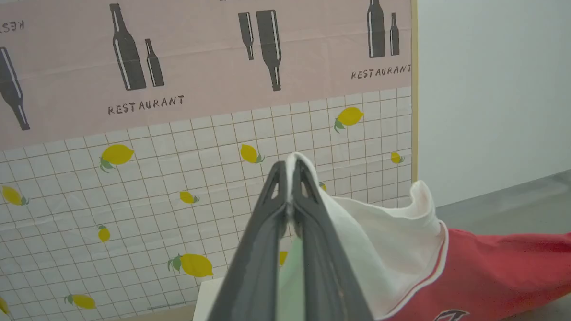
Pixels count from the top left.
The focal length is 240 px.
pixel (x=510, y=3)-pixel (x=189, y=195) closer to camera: Pixel (x=189, y=195).
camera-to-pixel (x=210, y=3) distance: 19.8 in.
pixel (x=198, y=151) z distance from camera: 22.9 in.
